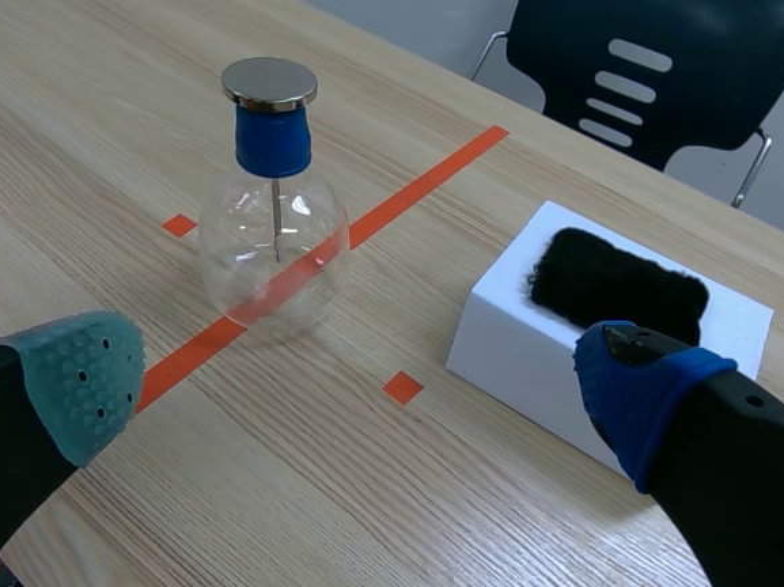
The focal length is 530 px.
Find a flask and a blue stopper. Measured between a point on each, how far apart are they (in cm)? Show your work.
Flask: pixel (273, 223), depth ≈ 29.2 cm
Blue stopper: pixel (273, 141), depth ≈ 26.8 cm
Difference across the image ≈ 3.7 cm
Depth difference = 29.2 - 26.8 = 2.4 cm
Distance = √(difference across the image² + depth difference²) = √(3.7² + 2.4²) = 4.4 cm
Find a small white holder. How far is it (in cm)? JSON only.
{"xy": [512, 349], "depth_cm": 30.3}
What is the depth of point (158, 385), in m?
0.319
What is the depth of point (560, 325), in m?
0.286
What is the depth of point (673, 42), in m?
0.854
